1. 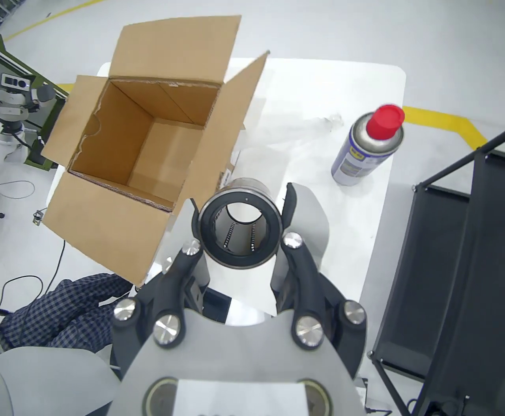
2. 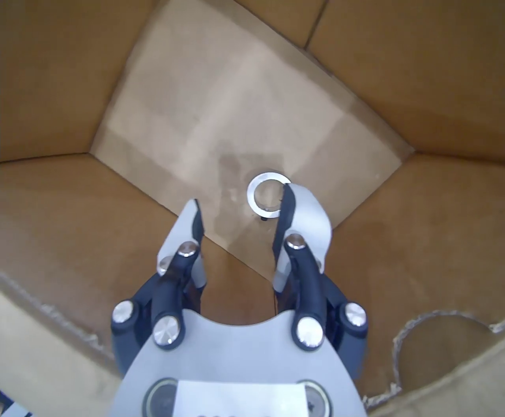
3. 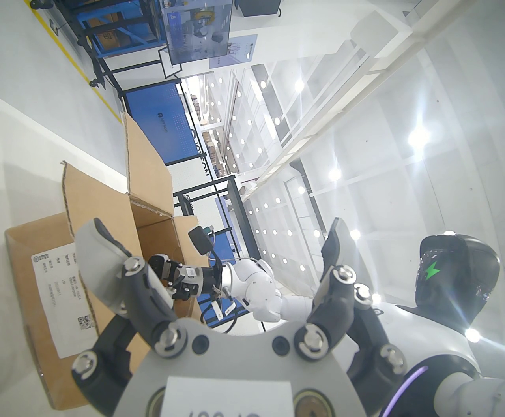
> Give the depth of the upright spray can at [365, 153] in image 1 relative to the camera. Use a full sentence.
The depth at the upright spray can at [365, 153] in image 1 is 9.6 inches.
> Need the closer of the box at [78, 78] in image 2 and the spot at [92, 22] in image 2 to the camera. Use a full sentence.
In the comparison between the box at [78, 78] in image 2 and the spot at [92, 22] in image 2, the closer to the camera is the spot at [92, 22] in image 2.
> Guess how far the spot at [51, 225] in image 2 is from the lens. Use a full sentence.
The depth at the spot at [51, 225] in image 2 is 5.0 inches.
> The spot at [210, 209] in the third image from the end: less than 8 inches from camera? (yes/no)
Yes
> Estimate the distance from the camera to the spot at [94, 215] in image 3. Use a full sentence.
Along the camera's viewing axis, the spot at [94, 215] in image 3 is 6.5 inches out.
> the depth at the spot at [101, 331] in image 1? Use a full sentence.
The distance between the camera and the spot at [101, 331] in image 1 comes out to 25.5 inches.
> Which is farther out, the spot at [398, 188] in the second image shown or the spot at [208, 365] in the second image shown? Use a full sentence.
When the spot at [398, 188] in the second image shown and the spot at [208, 365] in the second image shown are compared by camera distance, the farther is the spot at [398, 188] in the second image shown.
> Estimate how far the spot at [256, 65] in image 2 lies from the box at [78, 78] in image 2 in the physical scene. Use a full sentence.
Measured point to point, the box at [78, 78] in image 2 and the spot at [256, 65] in image 2 are 6.3 inches apart.
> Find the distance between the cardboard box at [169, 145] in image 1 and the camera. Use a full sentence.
Along the camera's viewing axis, the cardboard box at [169, 145] in image 1 is 20.3 inches out.
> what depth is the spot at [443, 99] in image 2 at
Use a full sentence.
In camera coordinates, the spot at [443, 99] in image 2 has a depth of 4.0 inches.
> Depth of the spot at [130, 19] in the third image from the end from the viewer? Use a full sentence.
The distance from the camera to the spot at [130, 19] in the third image from the end is 69.0 inches.
